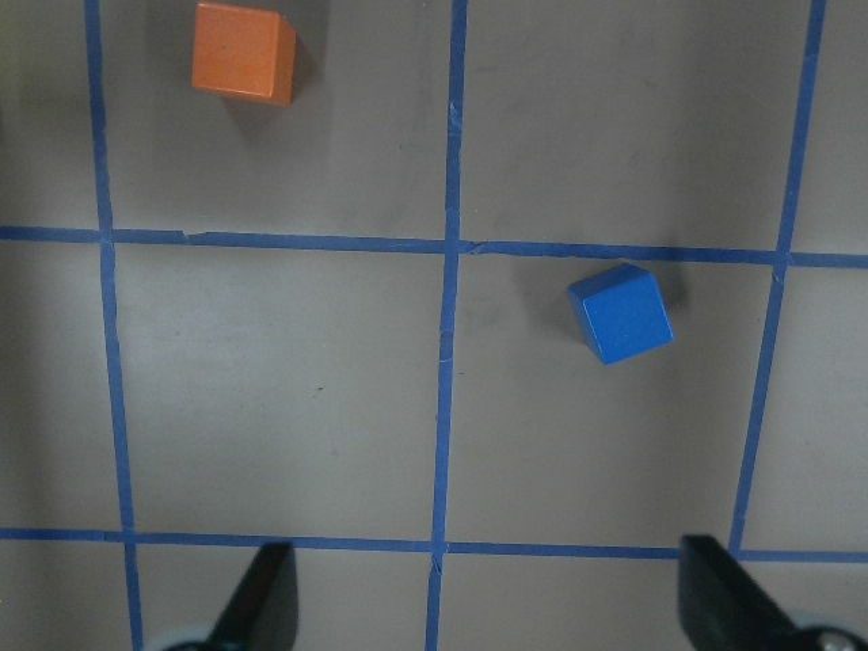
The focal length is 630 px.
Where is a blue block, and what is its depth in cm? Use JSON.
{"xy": [619, 305], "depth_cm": 40.8}
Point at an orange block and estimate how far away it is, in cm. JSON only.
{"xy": [246, 46], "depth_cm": 37.3}
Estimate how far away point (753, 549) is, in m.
0.503
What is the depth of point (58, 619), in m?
0.516
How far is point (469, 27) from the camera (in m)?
0.417
